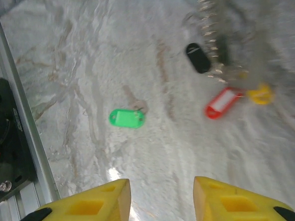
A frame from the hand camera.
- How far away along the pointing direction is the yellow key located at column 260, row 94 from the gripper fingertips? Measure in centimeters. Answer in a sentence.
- Moving straight along its axis, the tool tip reaches the level of the yellow key located at column 260, row 94 after 12.8 cm.
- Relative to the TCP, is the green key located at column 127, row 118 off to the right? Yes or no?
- No.
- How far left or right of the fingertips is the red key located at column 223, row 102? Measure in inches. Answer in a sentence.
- In the left-right direction, the red key located at column 223, row 102 is displaced from the claw by 2.6 in to the right.
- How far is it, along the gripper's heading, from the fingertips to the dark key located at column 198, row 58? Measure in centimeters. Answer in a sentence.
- To be level with the dark key located at column 198, row 58, the gripper must still advance 17.8 cm.
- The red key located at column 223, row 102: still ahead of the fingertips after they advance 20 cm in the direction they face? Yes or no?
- No.
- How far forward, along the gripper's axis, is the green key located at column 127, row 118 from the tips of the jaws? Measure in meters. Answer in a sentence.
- Ignoring sideways offset, the green key located at column 127, row 118 is ahead of the fingertips along the tool axis by 0.149 m.
